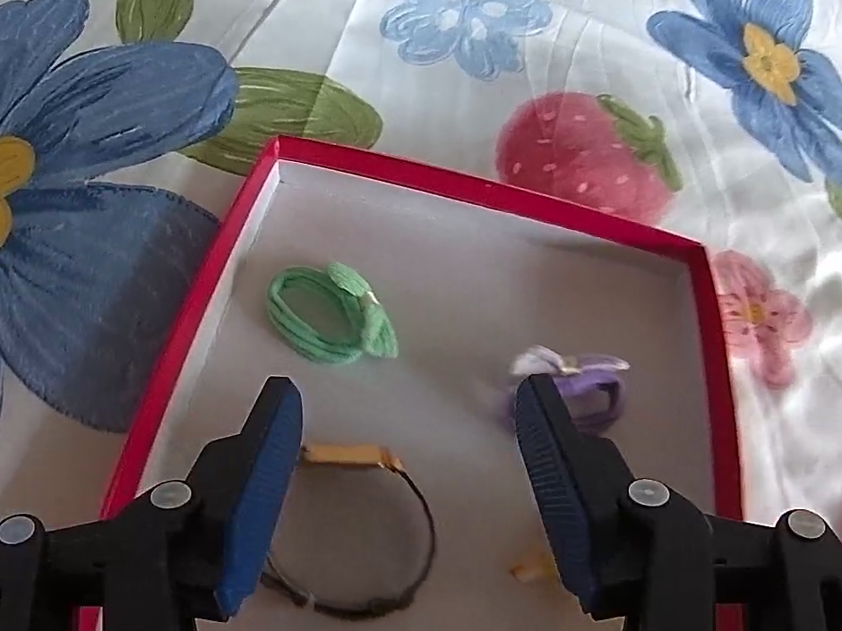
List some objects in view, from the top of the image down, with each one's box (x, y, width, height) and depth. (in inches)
1. green hair tie: [266, 262, 133, 102]; 7.9 in
2. purple hair tie: [511, 345, 119, 89]; 7.8 in
3. thin black bracelet: [261, 445, 176, 175]; 6.4 in

